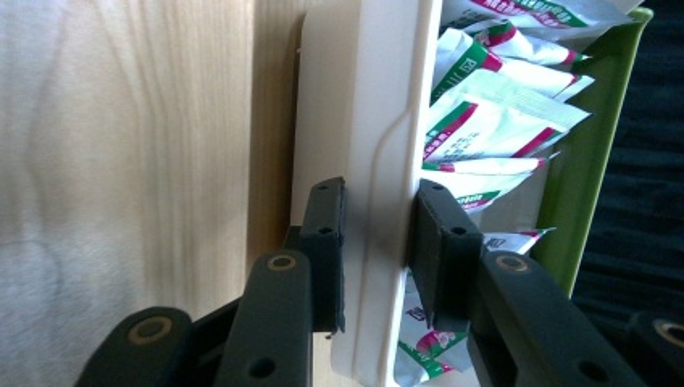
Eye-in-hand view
<question>Depth-wise, which is further back, point (63, 20) or point (125, 305)? Reply in plain English.</question>
<answer>It would be point (125, 305).</answer>
<question>From where the camera is, is point (555, 218) the more distant one compared to the drawer @ (367, 144)?</question>
<answer>yes</answer>
<question>100 millimeters — is point (176, 328) closer than that to the camera?</question>
<answer>yes</answer>
<question>Camera-to-point (281, 160) range? A rough figure will do. Reply in plain English.</question>
<answer>I'd estimate 138 millimeters.</answer>
<question>Determine whether point (296, 133) is positioned at a distance of less than 300 millimeters from the camera.</question>
<answer>yes</answer>
<question>In this photo, does point (418, 28) lie less than 200 millimeters from the point the shot was taken from?</question>
<answer>yes</answer>
